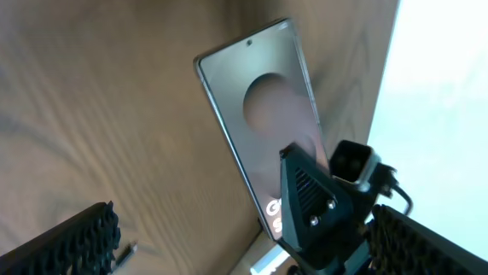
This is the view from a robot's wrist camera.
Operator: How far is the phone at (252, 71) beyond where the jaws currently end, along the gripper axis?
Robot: Roughly 11.0cm.
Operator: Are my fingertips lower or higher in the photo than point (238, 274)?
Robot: Higher.
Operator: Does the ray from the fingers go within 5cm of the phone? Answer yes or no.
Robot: Yes
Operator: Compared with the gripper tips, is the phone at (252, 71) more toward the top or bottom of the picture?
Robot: Top.
